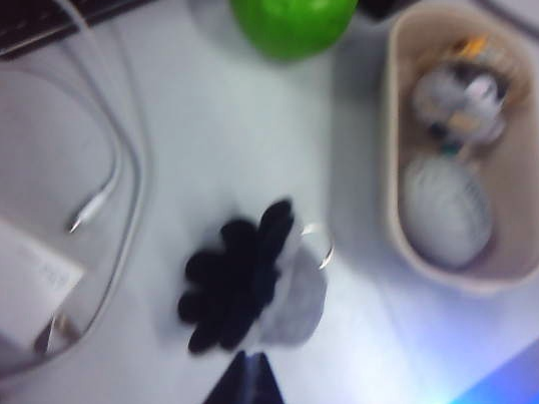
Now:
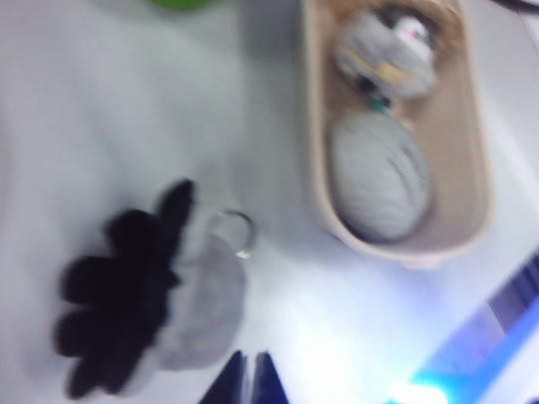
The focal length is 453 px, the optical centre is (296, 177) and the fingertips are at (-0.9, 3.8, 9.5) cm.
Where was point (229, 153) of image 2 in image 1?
[317, 181]
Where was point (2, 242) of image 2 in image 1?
[145, 231]
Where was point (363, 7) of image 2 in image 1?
[441, 65]
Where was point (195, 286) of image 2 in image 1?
[289, 283]
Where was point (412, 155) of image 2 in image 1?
[476, 195]
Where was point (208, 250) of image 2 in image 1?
[301, 256]
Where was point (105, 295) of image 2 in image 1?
[218, 281]
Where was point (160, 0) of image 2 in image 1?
[269, 51]
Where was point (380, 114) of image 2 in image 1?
[449, 157]
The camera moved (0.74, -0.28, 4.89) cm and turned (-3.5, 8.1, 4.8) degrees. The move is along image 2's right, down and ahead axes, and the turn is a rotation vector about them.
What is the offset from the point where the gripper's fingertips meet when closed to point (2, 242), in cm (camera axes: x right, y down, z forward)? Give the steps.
Same point in image 1: (145, 231)
Lens distortion: small
Corrected for the turn = (145, 231) rotated by (3.5, -8.1, -4.8) degrees = (75, 221)
Parallax in x = 75 − 2 = 73 px
Pixels from centre = 75 − 296 = -221 px
Depth = (focal length × move right − pixels from centre × move ahead) / parallax = (453 × 0.74 − (-221) × 4.89) / 73 = (335.22 − (-1080.69)) / 73 = 1415.91 / 73 = 19.4 cm
Right of the camera ≈ -12.4 cm
Down from the camera ≈ 2.7 cm
From the fingertips = (right, down, depth) − fingertips = (-12.4, 2.7, 19.4) − (-0.9, 3.8, 9.5) = (-11.5, -1.1, 9.9) cm
Is that point where the fingertips would close? no
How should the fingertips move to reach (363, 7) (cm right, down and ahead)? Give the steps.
Same point in image 1: (441, 65)
Lens distortion: small
Corrected for the turn = (441, 65) rotated by (3.5, -8.1, -4.8) degrees = (364, 30)
Parallax in y = 30 − 7 = 23 px
Pixels from centre = 30 − 177 = -147 px
Depth = (focal length × move down − pixels from centre × move ahead) / parallax = (453 × (-0.28) − (-147) × 4.89) / 23 = (-126.84 − (-718.83)) / 23 = 591.99 / 23 = 25.7 cm
Right of the camera = (x − centre x) × depth / focal length = (363 − 296) × 25.7 / 453 = 3.8 cm
Down from the camera = (y − centre y) × depth / focal length = (7 − 177) × 25.7 / 453 = -9.6 cm
From the fingertips = (right, down, depth) − fingertips = (3.8, -9.6, 25.7) − (-0.9, 3.8, 9.5) = (4.7, -13.4, 16.2) cm
Is that point where the fingertips would close? no
